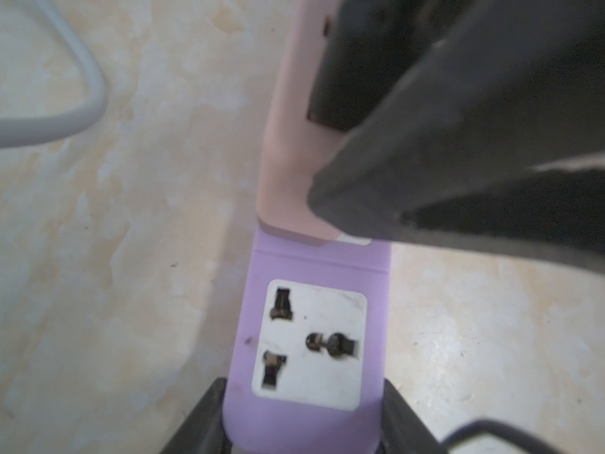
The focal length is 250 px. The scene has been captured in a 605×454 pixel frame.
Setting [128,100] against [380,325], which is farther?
[128,100]

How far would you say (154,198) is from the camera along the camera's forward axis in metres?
0.111

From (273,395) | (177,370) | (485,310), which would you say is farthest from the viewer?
(485,310)

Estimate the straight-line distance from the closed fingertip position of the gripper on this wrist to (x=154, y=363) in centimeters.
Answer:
5.2

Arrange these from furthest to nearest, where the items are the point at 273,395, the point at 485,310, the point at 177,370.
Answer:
the point at 485,310, the point at 177,370, the point at 273,395

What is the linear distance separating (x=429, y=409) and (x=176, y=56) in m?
0.194

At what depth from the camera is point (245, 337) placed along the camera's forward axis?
7.3 cm

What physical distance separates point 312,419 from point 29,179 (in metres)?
0.147

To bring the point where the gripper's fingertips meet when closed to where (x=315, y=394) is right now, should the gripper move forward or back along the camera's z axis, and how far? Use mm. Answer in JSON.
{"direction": "back", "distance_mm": 24}

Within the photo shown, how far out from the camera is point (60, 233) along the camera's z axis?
0.102 metres

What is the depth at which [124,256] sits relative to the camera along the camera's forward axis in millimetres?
103

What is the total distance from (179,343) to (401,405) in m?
0.081

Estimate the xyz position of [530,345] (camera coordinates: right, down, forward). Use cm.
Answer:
(9.8, 4.8, 11.3)

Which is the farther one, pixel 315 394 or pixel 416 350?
pixel 416 350

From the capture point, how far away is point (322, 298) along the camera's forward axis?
7.7 centimetres

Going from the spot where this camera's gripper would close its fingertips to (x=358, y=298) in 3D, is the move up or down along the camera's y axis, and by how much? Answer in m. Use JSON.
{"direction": "up", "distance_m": 0.032}

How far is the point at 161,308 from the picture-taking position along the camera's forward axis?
3.91 inches

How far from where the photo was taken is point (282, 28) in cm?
14.6

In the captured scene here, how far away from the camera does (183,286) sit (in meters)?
0.103

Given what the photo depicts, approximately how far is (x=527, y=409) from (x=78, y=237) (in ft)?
0.649

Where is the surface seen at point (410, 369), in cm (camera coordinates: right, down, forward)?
(4.3, 5.4, 10.5)

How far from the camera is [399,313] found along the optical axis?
11.0 cm

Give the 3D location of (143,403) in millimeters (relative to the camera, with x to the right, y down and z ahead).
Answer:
(-60, 62, 90)

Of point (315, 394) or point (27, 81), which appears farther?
point (27, 81)

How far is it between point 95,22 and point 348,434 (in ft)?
0.686

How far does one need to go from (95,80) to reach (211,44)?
61 mm

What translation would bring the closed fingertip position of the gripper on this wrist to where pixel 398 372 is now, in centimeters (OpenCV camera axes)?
(4.3, 0.3, 1.0)
